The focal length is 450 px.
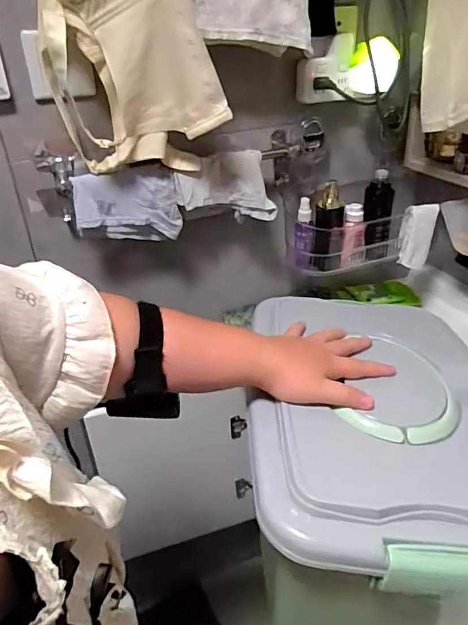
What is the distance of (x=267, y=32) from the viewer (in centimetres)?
58.6

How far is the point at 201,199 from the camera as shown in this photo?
0.687 m

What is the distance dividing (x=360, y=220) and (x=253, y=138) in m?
0.226

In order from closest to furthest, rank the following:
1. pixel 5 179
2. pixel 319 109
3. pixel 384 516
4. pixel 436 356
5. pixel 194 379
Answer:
pixel 384 516, pixel 194 379, pixel 436 356, pixel 5 179, pixel 319 109

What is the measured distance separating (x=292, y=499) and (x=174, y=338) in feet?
0.516

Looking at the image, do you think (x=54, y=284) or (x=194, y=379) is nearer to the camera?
(x=54, y=284)

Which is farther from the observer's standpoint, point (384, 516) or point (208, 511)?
point (208, 511)

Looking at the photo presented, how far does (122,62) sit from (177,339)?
391 mm

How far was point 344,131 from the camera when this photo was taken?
0.811m

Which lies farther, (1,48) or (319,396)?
(1,48)

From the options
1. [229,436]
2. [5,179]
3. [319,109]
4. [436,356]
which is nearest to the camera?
[436,356]

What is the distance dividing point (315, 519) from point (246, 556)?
41.43 inches

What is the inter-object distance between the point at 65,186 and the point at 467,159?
0.652 metres

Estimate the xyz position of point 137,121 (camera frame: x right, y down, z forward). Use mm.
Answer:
(-133, -264, 601)

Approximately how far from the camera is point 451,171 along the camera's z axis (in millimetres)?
777

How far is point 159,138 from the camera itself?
615 millimetres

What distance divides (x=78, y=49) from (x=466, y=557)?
660mm

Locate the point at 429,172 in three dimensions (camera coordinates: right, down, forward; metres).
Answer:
(0.354, -0.254, 0.809)

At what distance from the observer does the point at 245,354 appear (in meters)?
0.417

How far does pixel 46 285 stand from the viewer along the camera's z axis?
1.192 ft

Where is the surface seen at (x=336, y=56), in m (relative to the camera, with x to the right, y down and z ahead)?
(0.162, -0.406, 0.685)

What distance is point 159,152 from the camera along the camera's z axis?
625mm

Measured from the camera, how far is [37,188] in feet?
2.191
